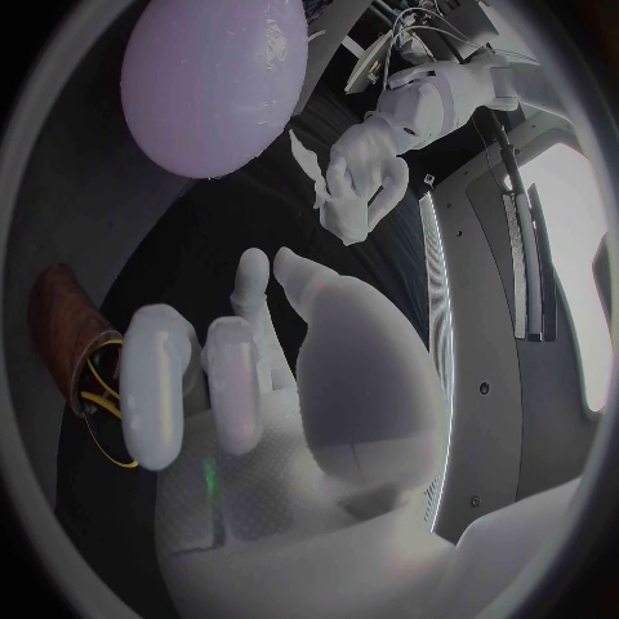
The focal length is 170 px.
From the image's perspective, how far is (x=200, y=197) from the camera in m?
0.579

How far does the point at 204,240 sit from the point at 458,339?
73.33 inches

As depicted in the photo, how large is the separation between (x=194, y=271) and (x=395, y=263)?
50.77 inches

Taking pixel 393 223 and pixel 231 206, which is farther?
pixel 393 223

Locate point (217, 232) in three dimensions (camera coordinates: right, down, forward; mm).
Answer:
(-338, -236, 596)

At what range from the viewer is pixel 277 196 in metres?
0.781

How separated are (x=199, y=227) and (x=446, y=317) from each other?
1.810 metres

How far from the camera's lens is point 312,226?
2.802 ft

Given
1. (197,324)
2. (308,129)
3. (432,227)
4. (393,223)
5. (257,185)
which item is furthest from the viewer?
(432,227)

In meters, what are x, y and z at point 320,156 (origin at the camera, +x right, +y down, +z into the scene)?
(0.106, -0.833, 1.011)

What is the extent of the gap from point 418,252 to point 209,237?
185.0 cm

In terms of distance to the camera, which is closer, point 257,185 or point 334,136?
point 257,185

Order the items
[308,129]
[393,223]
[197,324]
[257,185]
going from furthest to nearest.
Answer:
[393,223], [308,129], [257,185], [197,324]

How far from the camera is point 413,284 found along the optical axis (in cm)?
131.6

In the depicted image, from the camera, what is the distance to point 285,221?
0.774m

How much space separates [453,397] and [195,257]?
5.428ft

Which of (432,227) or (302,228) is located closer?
(302,228)

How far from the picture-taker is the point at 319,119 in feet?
3.808

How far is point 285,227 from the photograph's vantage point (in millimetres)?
766

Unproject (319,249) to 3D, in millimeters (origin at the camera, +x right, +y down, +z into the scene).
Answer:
(71, -236, 840)

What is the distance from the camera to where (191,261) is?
0.529 metres

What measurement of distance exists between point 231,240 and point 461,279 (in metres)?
2.007

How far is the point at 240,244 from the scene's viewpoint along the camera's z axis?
2.098 ft
